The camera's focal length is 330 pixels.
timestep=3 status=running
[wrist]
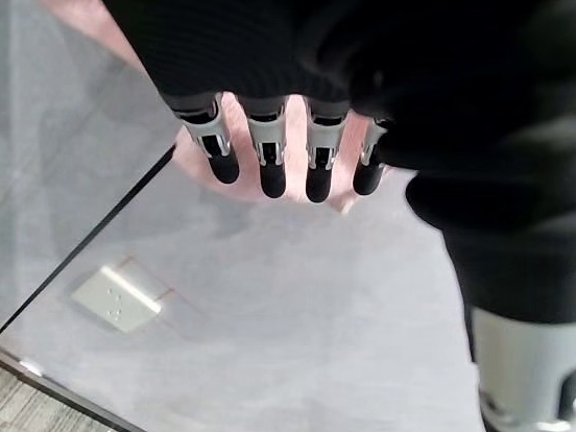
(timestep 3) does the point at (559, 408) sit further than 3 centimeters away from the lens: yes
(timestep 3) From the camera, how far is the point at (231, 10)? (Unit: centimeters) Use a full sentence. The point at (231, 10) has a depth from the camera of 6.6 centimeters.
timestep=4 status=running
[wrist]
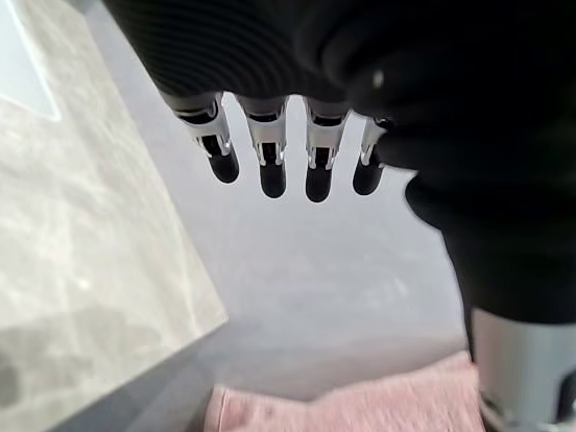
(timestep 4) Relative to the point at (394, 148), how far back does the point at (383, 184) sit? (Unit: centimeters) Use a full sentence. How much farther the point at (383, 184) is than the point at (394, 148) from the camera: 33.9 centimeters.
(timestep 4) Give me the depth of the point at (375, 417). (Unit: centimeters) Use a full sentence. The camera's distance to the point at (375, 417) comes out to 24.8 centimeters.
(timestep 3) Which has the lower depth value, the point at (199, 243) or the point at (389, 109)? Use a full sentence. Of the point at (199, 243) and the point at (389, 109), the one in front from the camera's view is the point at (389, 109).
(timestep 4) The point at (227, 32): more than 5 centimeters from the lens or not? yes
